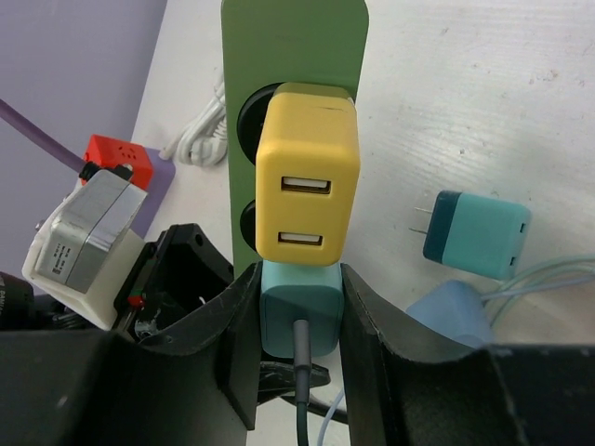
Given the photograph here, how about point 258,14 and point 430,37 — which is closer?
point 258,14

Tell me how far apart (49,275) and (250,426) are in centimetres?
10.6

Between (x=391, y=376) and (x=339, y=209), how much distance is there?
0.05m

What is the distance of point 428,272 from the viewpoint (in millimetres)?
234

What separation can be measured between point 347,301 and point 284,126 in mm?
55

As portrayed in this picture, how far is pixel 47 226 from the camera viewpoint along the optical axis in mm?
143

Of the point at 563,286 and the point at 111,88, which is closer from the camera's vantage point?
the point at 563,286

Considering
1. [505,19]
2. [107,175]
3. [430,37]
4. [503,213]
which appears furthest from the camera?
[430,37]

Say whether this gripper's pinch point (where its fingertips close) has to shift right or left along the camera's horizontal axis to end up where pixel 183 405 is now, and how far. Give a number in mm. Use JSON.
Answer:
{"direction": "left", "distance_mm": 18}

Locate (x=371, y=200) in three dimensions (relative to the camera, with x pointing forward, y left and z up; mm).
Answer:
(264, -48, 21)

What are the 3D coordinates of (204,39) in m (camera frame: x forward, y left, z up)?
(0.432, 0.119, 0.226)

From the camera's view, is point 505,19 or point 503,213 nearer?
point 503,213

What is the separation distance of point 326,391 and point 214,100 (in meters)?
0.28

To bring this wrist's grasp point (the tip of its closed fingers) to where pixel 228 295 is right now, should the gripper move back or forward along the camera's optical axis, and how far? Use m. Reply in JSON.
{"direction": "back", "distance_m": 0.042}

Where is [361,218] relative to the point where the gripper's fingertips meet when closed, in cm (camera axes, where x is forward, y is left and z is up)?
(12.0, -4.3, 2.5)

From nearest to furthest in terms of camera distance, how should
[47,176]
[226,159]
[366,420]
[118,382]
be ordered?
1. [118,382]
2. [366,420]
3. [226,159]
4. [47,176]

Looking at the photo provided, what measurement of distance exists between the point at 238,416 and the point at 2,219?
0.61 metres

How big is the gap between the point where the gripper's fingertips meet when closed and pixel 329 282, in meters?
0.03

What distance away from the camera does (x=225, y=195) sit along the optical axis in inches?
15.11

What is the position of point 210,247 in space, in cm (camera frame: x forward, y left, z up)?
(23.3, 6.0, -1.2)

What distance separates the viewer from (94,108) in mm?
540

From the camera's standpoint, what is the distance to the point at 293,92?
112mm

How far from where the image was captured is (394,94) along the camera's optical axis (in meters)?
0.26

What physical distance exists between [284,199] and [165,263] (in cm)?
13.6

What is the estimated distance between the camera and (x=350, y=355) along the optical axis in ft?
0.36

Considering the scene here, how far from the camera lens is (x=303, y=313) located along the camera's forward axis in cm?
12.5

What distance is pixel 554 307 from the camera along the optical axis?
0.19 m
